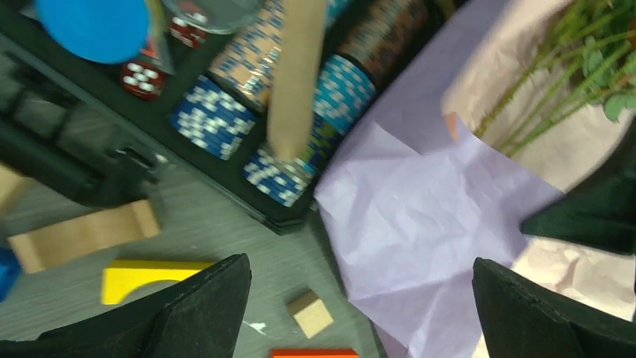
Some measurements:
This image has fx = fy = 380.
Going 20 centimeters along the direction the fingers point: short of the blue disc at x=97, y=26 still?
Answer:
Nope.
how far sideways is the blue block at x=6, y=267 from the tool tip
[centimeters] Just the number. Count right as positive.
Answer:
-20.5
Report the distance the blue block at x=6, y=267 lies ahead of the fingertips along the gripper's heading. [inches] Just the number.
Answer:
1.4
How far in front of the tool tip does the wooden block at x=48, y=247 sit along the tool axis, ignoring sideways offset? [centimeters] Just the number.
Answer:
5.3
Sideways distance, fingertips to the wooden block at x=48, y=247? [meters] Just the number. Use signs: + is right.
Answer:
-0.195
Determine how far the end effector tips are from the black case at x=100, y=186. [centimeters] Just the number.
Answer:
19.3
